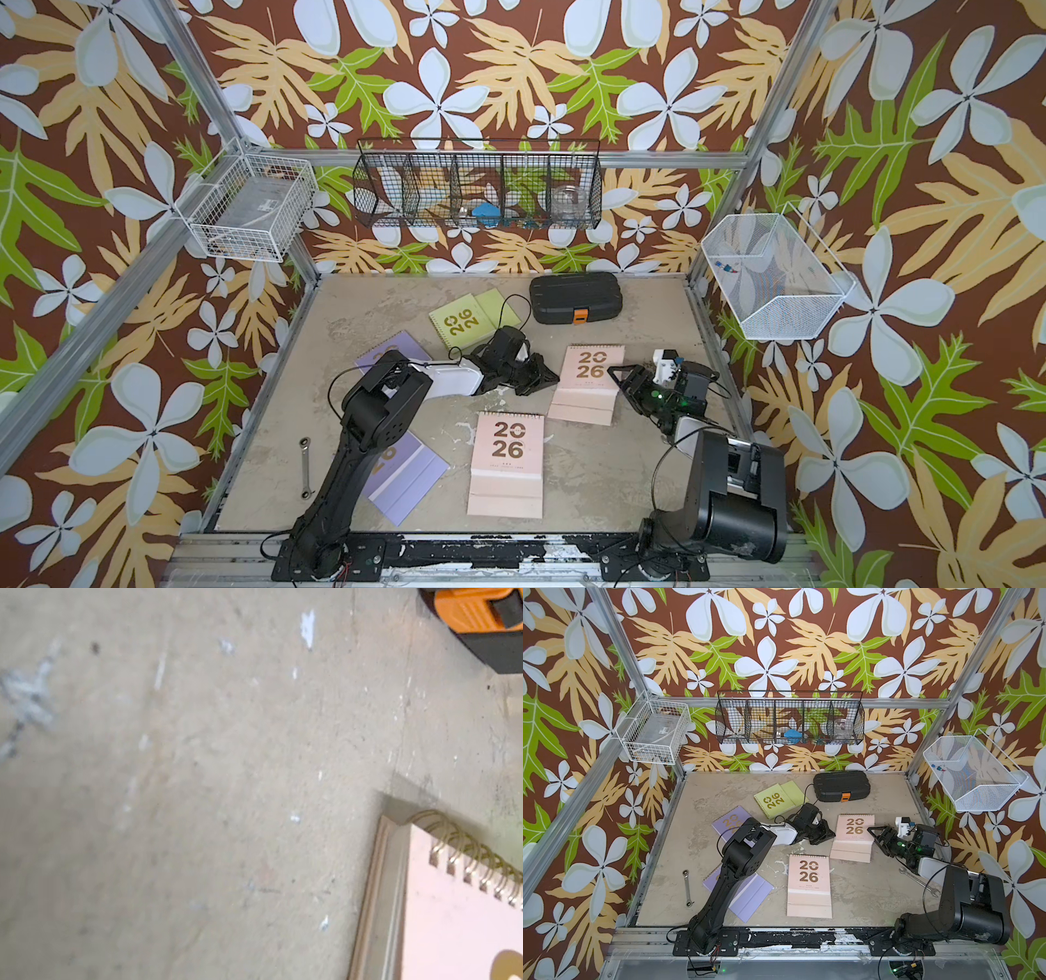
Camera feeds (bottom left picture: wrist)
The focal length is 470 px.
[request] Give me the depth of the spot at (277, 756). In mm, please. Digits only.
[reply] 100
[request] How far away does the spot at (0, 808) sit from the point where this was shot, in mm? Digits only.
[reply] 59
[request] Estimate, in the real 3D scene, the distance from the spot at (516, 964) to the spot at (72, 839). In mm, please. Digits only.
[reply] 150
[request] hey which is further back, the spot at (496, 723) or the spot at (307, 974)
[reply] spot at (496, 723)
[request] What is the distance between the camera and the spot at (196, 816), in mm? Digits only.
[reply] 82
[request] Give the depth of the spot at (72, 839) relative to the camera. In mm, please. Digits only.
[reply] 66
[request] What's the distance from my viewpoint to the spot at (516, 964), in mm? Digits only.
[reply] 149
